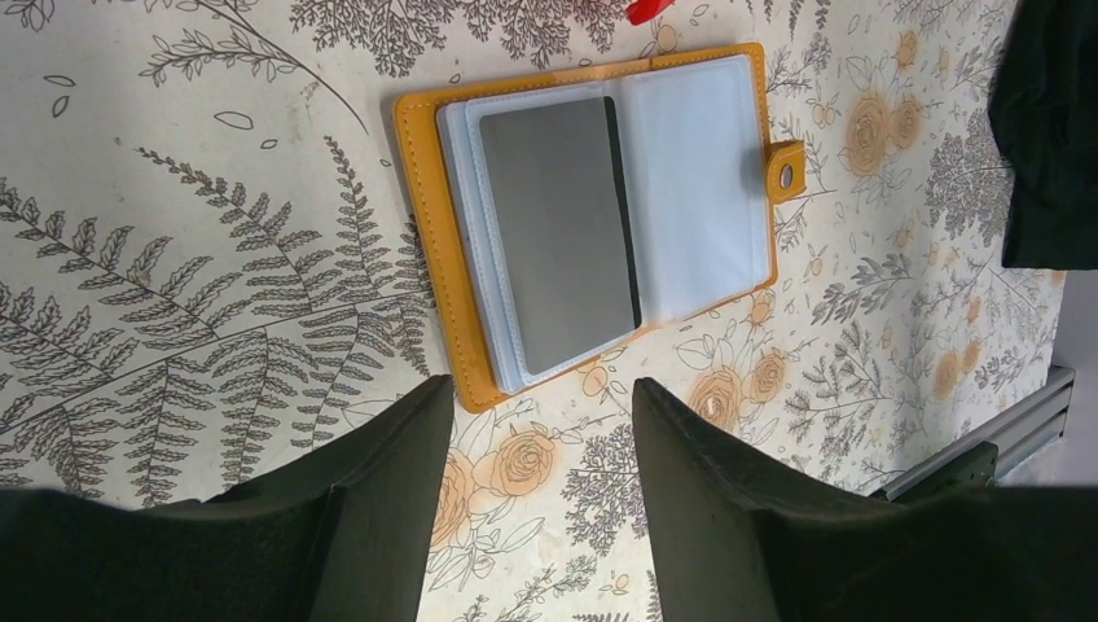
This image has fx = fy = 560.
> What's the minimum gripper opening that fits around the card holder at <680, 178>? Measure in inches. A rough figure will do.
Maybe 4 in.
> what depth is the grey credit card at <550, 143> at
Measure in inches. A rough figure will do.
Somewhere near 7 in.
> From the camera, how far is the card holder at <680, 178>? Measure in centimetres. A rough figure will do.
Maybe 21 cm.
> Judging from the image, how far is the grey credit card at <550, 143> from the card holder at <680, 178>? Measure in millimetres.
It comes to 55 mm.
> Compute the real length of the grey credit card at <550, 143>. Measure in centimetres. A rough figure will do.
It comes to about 8 cm.
